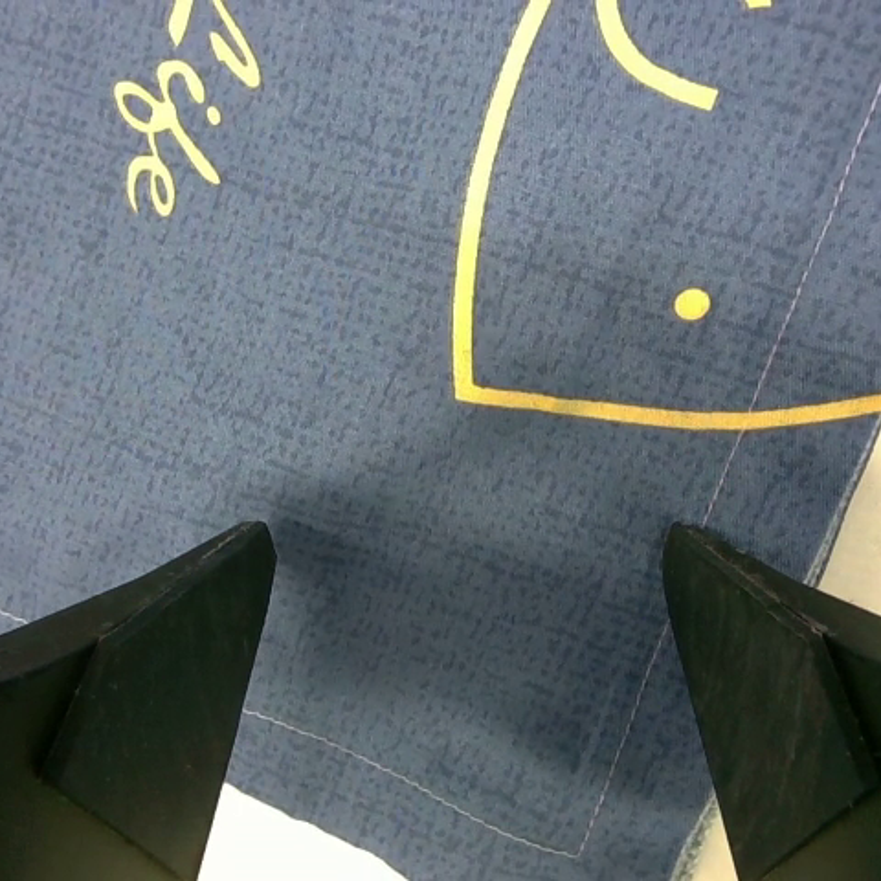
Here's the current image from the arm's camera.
[request] What's the remaining forward stroke to the cloth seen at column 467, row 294 in centimeters?
[reply] 3.5 centimetres.
